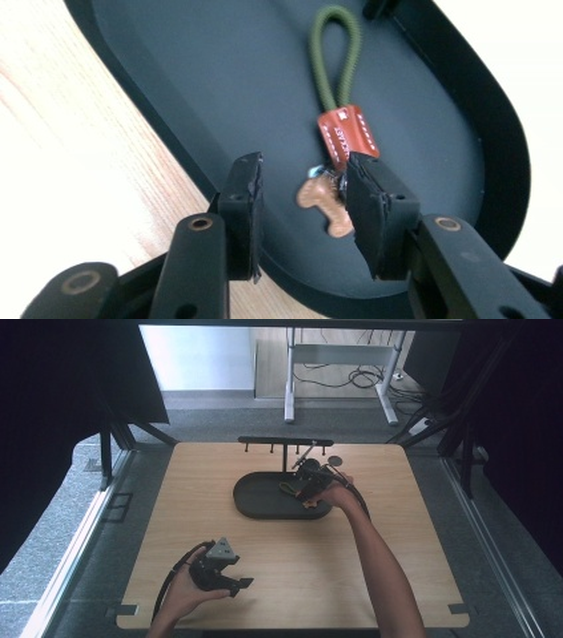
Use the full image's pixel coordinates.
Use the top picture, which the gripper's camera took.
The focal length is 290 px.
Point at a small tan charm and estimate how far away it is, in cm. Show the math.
Location: (325, 202)
Edges: (311, 178), (334, 237)
Size in the image = √((334 − 311)² + (237 − 178)²) = 63 px
Physical size ≈ 3.6 cm
Depth = focal length × physical size / size in the image = 290 × 3.6 / 63 = 16.6 cm
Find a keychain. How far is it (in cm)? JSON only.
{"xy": [342, 129], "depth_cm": 16.0}
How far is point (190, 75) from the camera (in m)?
0.173
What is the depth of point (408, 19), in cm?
17.1
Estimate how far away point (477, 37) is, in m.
0.182
